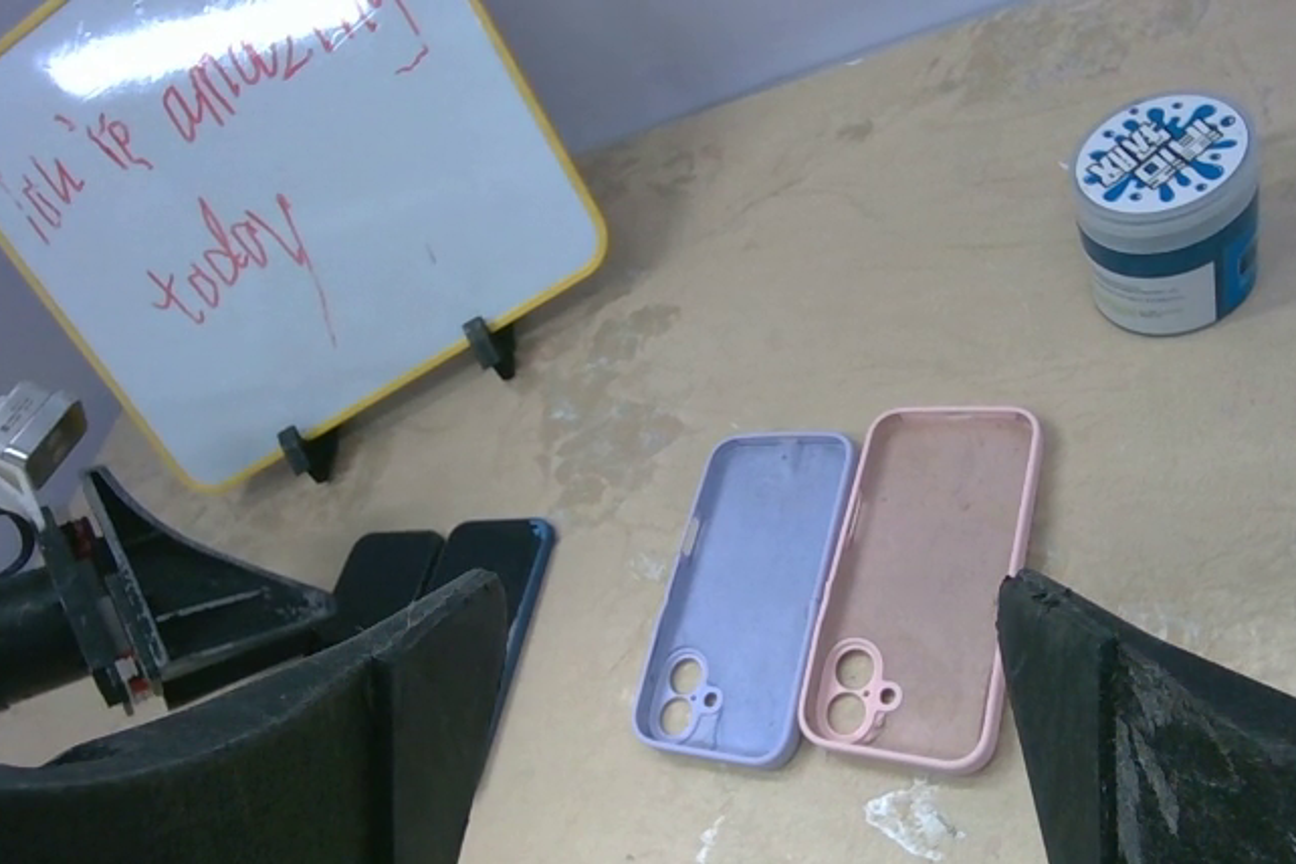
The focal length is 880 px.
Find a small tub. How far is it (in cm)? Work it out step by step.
Location: (1163, 170)
Edges: (1157, 97), (1183, 331)
Apparent size = sqrt((1183 - 1157)^2 + (331 - 97)^2) = 235 px
True size ≈ 8.9 cm
Depth = focal length * true size / apparent size = 880 * 8.9 / 235 = 33.3 cm
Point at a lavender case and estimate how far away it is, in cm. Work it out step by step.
Location: (723, 671)
Edges: (709, 757), (775, 435)
Apparent size = sqrt((775 - 709)^2 + (757 - 435)^2) = 329 px
True size ≈ 15.1 cm
Depth = focal length * true size / apparent size = 880 * 15.1 / 329 = 40.4 cm
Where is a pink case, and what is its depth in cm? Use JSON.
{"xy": [903, 667], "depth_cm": 34.0}
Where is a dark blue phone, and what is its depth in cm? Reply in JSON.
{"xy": [503, 546], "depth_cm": 46.2}
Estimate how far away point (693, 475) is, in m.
0.437
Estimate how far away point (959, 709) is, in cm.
32.2
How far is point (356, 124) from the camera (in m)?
0.499
